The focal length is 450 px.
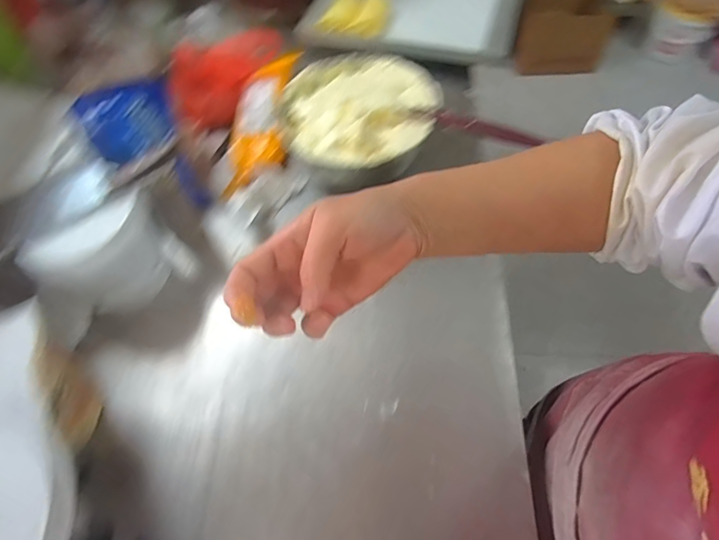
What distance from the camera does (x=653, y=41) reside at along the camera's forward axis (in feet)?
5.984

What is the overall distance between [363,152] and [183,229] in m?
0.317

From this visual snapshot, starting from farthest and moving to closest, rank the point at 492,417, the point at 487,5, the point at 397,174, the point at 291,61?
the point at 487,5 > the point at 291,61 > the point at 397,174 > the point at 492,417

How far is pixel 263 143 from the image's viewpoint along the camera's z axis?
31.97 inches

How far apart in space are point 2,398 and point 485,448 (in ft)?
1.780

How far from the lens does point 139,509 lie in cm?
54.1

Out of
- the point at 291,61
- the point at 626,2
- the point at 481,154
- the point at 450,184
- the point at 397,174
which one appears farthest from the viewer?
the point at 626,2

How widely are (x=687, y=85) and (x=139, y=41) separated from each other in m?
2.003

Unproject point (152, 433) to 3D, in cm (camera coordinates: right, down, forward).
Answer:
(-27.1, 21.4, 59.0)

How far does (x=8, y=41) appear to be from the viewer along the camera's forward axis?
0.684m

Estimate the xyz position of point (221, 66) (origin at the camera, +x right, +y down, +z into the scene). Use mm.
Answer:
(-260, -384, 847)

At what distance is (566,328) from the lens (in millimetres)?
1291

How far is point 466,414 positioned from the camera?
57.8cm

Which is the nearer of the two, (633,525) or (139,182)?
(633,525)

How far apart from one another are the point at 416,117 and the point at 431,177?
43.6 cm

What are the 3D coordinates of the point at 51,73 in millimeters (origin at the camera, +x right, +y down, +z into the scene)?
(-486, -310, 709)

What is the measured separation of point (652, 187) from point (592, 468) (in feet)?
0.877

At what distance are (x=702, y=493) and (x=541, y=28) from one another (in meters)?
1.968

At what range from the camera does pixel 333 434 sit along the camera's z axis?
571 mm

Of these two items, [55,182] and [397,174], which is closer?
[55,182]

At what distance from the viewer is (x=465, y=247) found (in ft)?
1.061

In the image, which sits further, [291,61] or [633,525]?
[291,61]

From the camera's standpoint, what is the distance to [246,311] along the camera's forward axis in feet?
0.838
